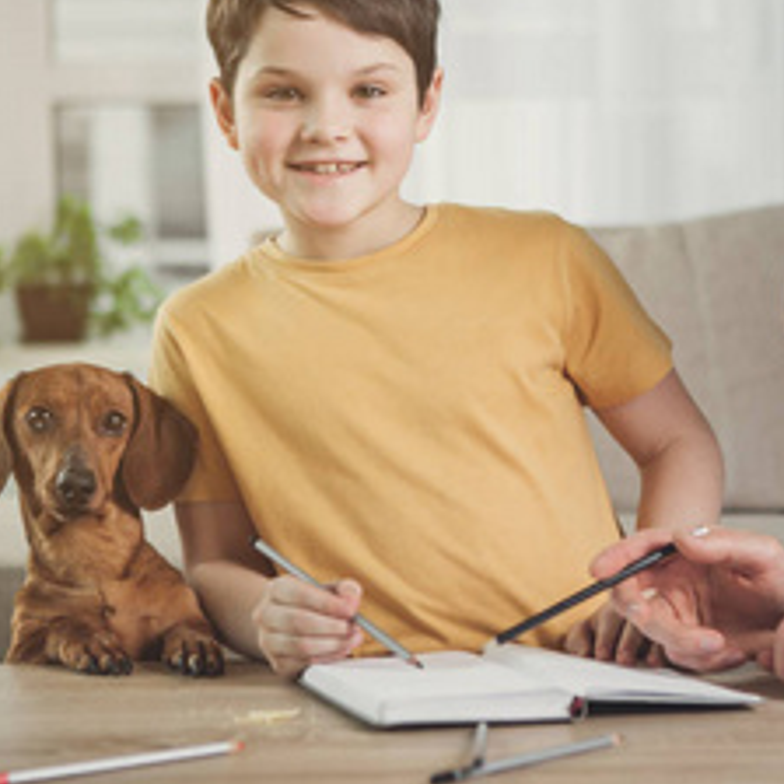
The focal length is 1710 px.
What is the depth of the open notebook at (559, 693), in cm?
113.7
